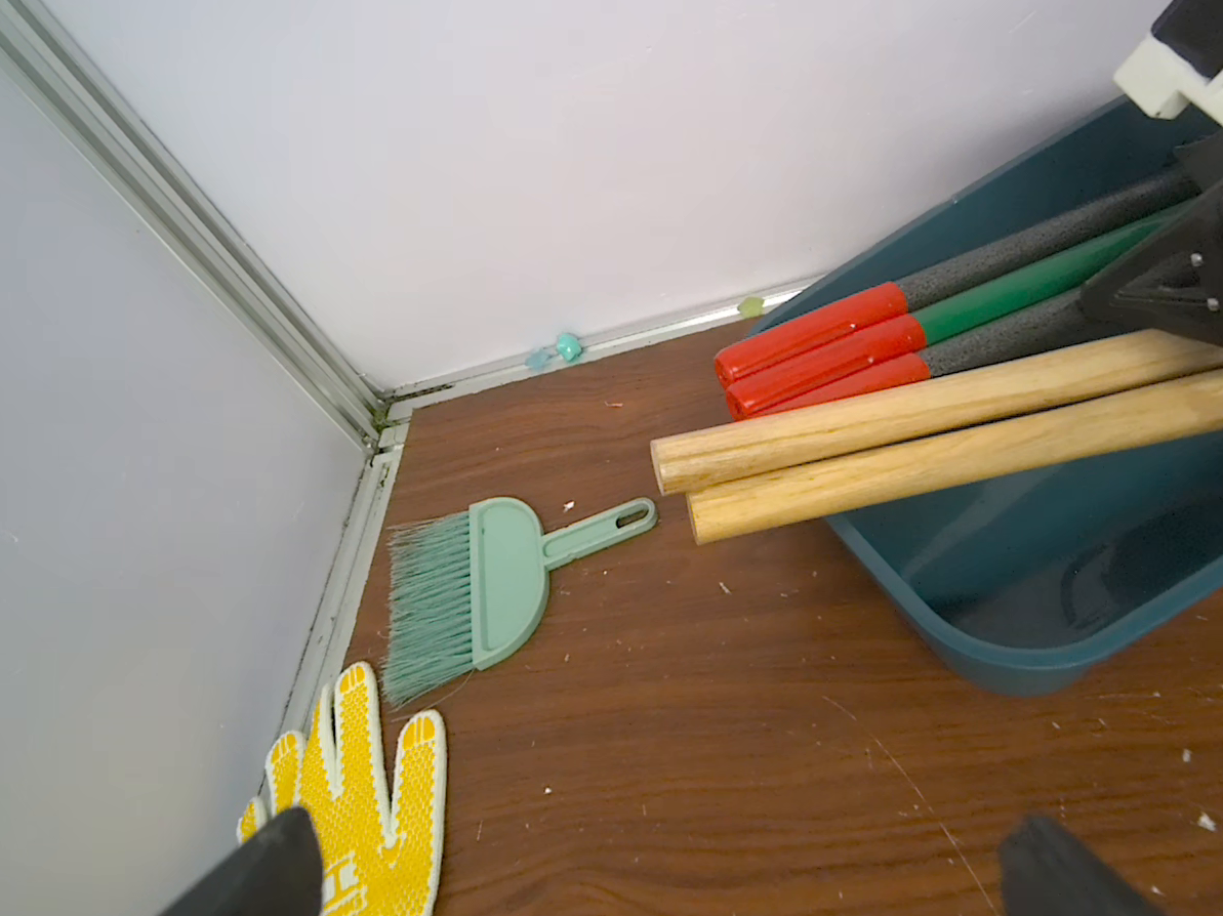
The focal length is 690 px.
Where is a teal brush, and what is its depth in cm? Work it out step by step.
Location: (469, 564)
Edge pixels: (390, 620), (655, 508)
Apparent span = √((655 - 390)² + (620 - 508)²) = 288 px
True span ≈ 18.7 cm
Distance = focal length · true span / apparent span = 690 · 18.7 / 288 = 44.8 cm
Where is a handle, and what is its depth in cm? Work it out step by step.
Location: (625, 521)
Edge pixels: (542, 555), (655, 508)
Apparent span = √((655 - 542)² + (555 - 508)²) = 122 px
True span ≈ 7.9 cm
Distance = focal length · true span / apparent span = 690 · 7.9 / 122 = 44.7 cm
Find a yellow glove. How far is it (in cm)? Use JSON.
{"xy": [379, 836], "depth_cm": 37.3}
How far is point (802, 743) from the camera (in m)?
0.337
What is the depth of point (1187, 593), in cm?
25.4
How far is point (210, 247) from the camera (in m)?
0.490
